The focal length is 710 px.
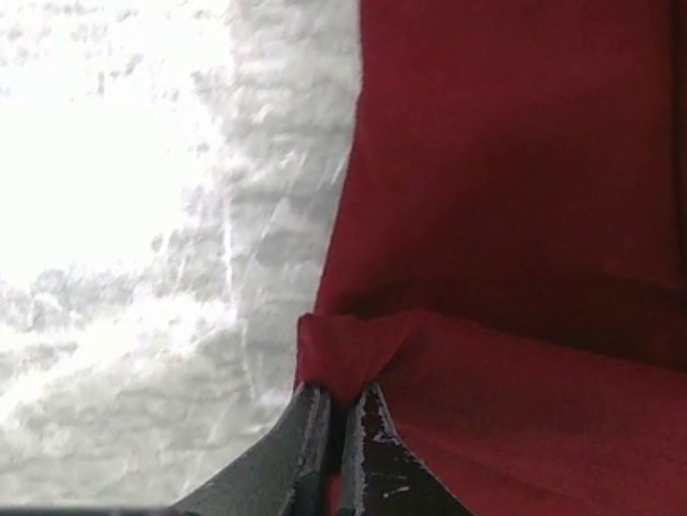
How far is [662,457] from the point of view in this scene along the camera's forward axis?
0.161m

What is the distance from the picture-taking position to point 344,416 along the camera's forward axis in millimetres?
119

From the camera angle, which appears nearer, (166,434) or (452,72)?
(452,72)

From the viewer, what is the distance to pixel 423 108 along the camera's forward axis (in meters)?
0.145

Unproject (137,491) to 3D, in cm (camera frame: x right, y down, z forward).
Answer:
(-5.6, 6.4, 19.0)

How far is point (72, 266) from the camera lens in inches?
6.37

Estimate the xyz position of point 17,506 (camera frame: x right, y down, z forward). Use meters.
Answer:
(-0.092, 0.070, 0.196)

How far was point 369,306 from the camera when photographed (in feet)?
0.530

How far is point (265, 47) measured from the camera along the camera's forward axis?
5.71 inches

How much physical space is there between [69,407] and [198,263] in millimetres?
53

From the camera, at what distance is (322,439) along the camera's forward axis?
4.15 inches

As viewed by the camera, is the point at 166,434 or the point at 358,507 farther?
the point at 166,434

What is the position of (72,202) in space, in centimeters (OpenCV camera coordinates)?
(-5.8, -1.2, 15.5)

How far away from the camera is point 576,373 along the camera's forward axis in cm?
15.9

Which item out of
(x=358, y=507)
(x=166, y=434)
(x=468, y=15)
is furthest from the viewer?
(x=166, y=434)

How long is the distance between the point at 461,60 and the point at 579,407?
8.2 cm

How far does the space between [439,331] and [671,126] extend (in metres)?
0.067

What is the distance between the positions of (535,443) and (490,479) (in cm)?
1.9

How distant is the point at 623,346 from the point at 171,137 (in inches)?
4.63

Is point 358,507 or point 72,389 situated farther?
point 72,389

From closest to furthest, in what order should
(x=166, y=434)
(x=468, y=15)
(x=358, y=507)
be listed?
(x=358, y=507) < (x=468, y=15) < (x=166, y=434)

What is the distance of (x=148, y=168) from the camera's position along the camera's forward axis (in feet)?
0.504

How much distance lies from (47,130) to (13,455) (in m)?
0.088
